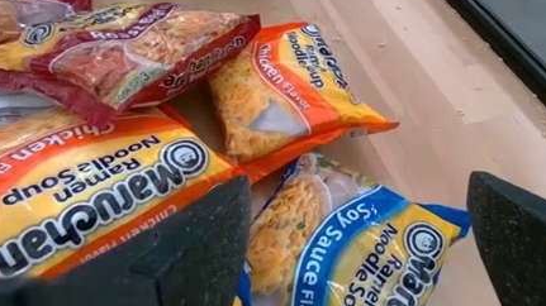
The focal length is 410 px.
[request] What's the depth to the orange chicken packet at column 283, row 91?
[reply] About 26.2 cm.
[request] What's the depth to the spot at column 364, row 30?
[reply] About 39.8 cm.
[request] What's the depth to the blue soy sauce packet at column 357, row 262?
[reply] About 20.4 cm.
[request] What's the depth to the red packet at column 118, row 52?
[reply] About 23.5 cm.
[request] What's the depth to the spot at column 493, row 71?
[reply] About 38.2 cm.
